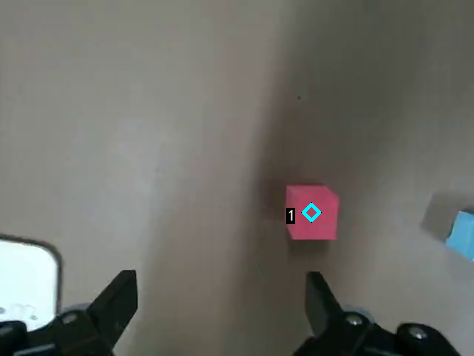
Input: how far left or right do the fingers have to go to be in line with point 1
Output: Right by 10.0 centimeters.
